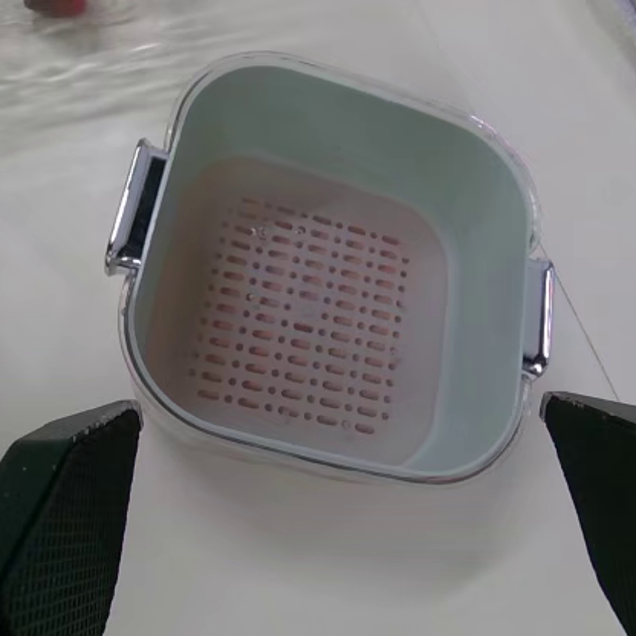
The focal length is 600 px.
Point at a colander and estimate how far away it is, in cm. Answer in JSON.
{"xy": [338, 298], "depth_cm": 27.8}
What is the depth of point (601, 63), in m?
0.364
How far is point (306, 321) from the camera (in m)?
0.272
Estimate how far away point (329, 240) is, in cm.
28.3
